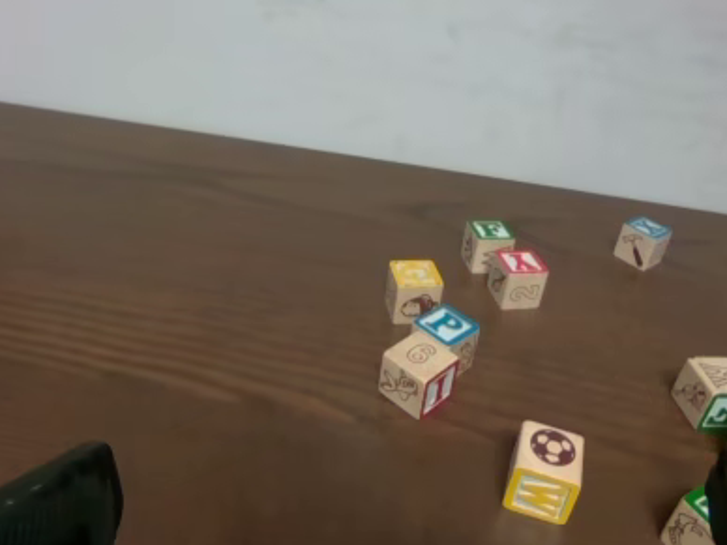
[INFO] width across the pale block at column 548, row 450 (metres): 0.03
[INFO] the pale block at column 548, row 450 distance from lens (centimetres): 28
